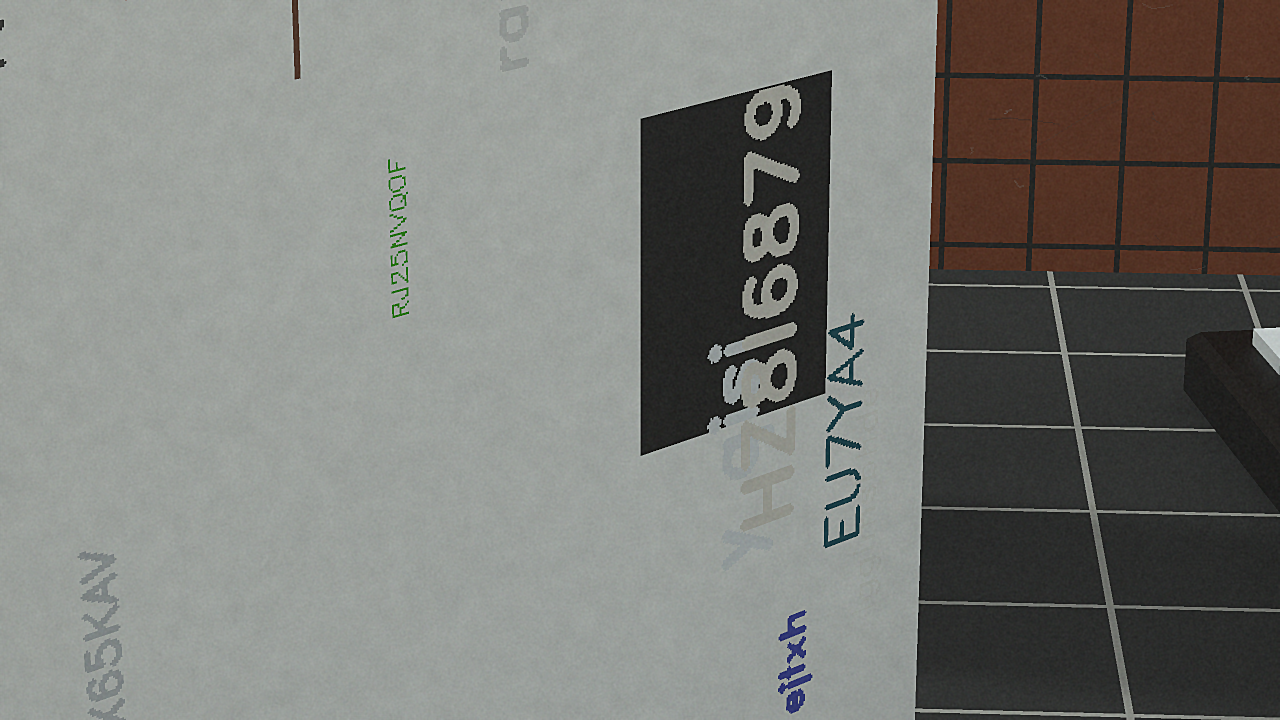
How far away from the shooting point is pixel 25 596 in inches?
11.35

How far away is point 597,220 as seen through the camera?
0.323 meters

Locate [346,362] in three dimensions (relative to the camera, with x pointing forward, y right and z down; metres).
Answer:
(0.306, -0.027, 0.000)

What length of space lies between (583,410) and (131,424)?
2.11 inches

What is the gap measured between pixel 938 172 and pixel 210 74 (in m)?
0.683

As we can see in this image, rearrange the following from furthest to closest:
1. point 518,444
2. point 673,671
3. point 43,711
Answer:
point 673,671 → point 518,444 → point 43,711

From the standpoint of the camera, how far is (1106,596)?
54.0cm

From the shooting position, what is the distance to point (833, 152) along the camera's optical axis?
0.343 m

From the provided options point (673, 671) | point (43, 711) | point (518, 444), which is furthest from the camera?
point (673, 671)

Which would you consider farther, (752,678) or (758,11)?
(752,678)

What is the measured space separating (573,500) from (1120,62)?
63.7 cm

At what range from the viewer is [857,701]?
36.9 cm

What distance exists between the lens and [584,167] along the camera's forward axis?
0.320 m

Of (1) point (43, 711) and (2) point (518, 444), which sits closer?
(1) point (43, 711)

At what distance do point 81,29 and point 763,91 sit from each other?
81mm

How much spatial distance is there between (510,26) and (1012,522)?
276mm

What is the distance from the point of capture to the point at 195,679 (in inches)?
11.96

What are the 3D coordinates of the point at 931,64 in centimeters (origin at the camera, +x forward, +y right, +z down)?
(34.9, 3.0, -3.1)

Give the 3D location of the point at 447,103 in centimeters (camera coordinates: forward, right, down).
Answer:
(30.6, -1.8, -2.3)

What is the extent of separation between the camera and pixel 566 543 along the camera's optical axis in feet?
1.087

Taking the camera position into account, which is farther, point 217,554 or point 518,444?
point 518,444

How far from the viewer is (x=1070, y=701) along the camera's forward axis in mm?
504
